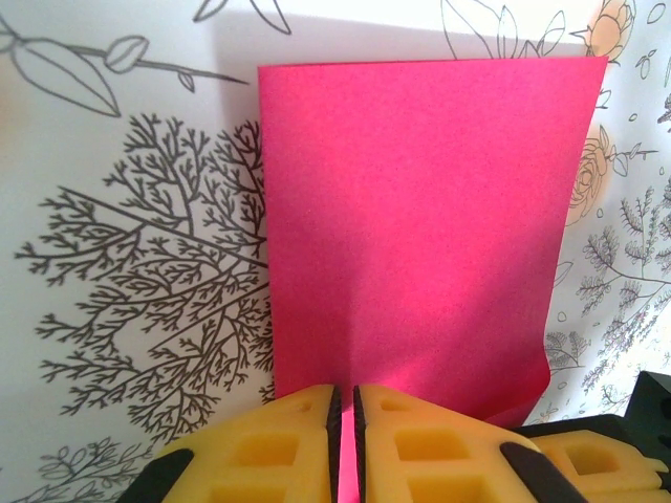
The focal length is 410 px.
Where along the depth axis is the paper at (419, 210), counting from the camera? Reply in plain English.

Approximately 8.8 centimetres.

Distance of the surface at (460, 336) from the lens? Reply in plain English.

11.1 centimetres, roughly.

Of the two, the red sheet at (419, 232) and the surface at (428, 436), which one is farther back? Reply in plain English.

The red sheet at (419, 232) is further.

